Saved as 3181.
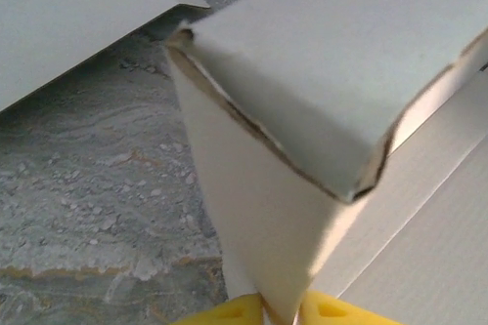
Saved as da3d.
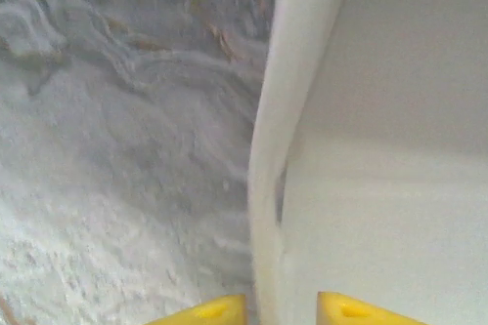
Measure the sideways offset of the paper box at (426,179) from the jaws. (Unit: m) right: 0.053
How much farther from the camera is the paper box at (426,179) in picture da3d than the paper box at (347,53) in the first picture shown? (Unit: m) 0.086
